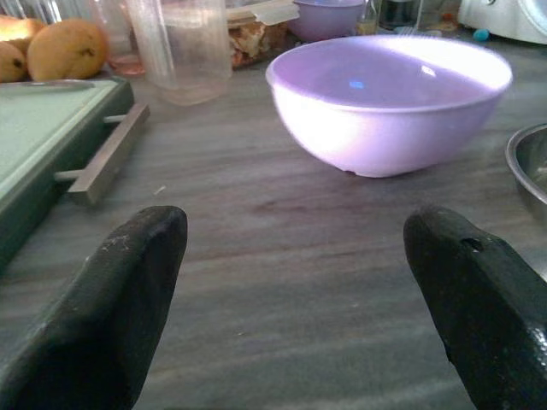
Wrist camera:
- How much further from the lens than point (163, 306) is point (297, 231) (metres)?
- 0.092 m
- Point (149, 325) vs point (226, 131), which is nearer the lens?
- point (149, 325)
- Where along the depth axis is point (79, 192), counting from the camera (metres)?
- 0.193 m
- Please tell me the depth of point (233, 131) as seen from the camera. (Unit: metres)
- 0.266 m
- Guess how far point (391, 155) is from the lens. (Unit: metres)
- 0.185 m
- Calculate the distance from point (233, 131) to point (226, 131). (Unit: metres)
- 0.005 m
